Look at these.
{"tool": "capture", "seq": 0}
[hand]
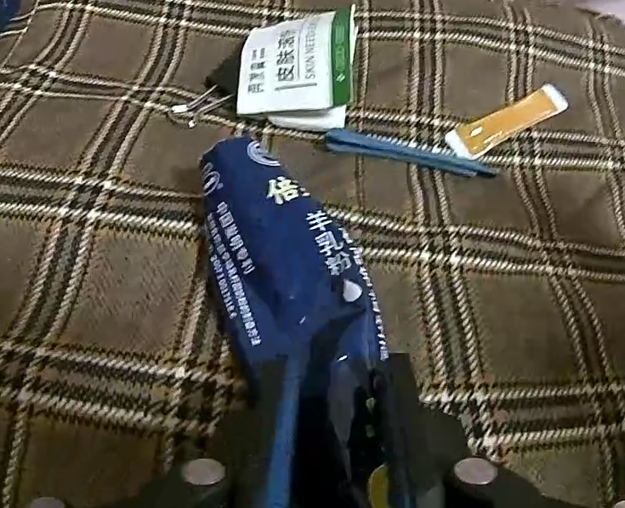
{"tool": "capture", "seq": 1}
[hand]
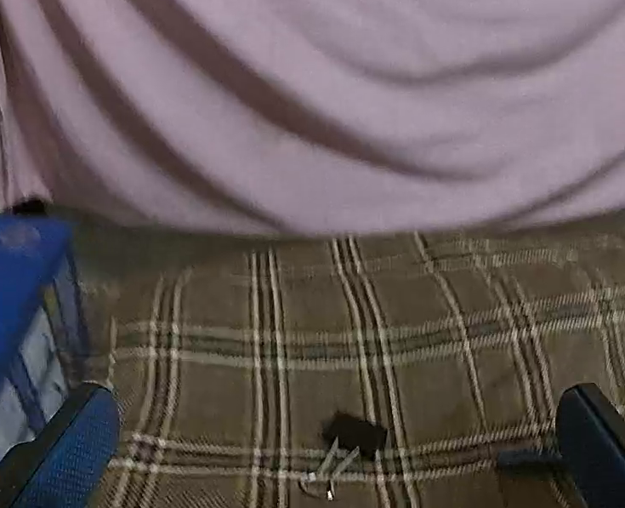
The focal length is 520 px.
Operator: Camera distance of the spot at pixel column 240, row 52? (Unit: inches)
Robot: 28.8 inches.
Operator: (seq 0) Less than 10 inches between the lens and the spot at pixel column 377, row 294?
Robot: Yep.
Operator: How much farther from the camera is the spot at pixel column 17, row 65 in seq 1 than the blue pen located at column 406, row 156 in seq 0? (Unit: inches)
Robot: 19.3 inches.
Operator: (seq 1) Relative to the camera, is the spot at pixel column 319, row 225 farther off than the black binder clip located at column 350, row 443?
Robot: Yep.
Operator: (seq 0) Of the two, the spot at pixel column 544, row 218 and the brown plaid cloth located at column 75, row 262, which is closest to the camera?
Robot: The brown plaid cloth located at column 75, row 262.
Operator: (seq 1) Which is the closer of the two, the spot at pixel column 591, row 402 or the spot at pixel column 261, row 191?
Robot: The spot at pixel column 591, row 402.
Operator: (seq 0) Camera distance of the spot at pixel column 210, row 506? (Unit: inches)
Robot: 2.8 inches.
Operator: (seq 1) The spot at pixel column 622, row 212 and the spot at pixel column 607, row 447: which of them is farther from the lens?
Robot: The spot at pixel column 622, row 212.
